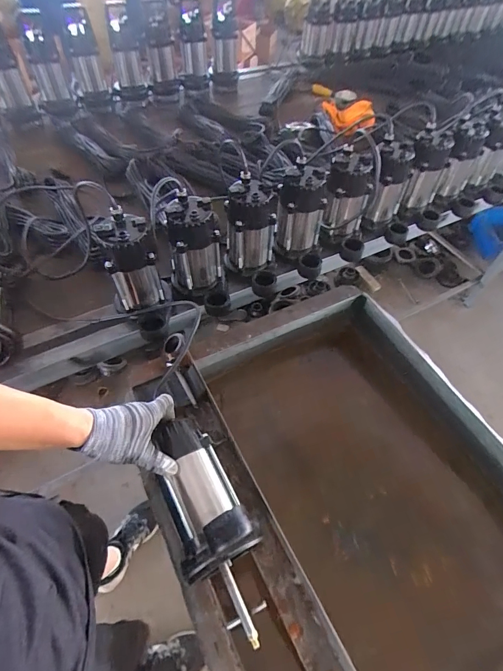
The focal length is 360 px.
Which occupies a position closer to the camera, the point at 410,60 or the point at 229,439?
the point at 229,439

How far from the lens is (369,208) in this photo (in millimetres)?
872

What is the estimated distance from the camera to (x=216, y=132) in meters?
1.138

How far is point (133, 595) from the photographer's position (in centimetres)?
108.5

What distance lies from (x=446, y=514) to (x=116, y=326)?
29.47 inches

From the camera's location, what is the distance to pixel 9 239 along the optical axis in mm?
821

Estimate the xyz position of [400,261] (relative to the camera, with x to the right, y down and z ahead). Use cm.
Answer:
(75.6, -37.7, 182.1)

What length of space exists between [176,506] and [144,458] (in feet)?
0.247

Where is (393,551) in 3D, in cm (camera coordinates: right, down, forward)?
(27.4, 41.7, 69.3)

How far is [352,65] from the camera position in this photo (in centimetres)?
143.2

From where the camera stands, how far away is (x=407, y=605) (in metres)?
0.648

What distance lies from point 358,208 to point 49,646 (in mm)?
860

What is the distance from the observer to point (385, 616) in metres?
0.644

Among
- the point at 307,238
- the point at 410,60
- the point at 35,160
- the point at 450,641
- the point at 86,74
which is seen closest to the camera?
the point at 450,641

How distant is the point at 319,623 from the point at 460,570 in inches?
13.38

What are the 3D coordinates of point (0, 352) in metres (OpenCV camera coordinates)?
(-0.462, 0.032, 0.660)

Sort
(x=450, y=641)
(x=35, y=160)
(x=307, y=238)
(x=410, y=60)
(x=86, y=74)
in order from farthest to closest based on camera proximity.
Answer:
(x=410, y=60), (x=86, y=74), (x=35, y=160), (x=307, y=238), (x=450, y=641)

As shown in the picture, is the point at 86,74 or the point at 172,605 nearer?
the point at 172,605

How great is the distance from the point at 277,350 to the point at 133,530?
0.796 m

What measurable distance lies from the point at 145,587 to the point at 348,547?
736mm

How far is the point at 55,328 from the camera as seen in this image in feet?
2.389

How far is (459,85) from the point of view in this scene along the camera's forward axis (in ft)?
4.415

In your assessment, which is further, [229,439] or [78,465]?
[78,465]
